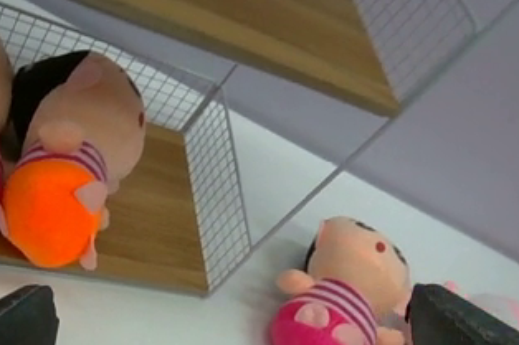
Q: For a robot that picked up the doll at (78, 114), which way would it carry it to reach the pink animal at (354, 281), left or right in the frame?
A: Right
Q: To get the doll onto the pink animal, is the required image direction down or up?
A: Down
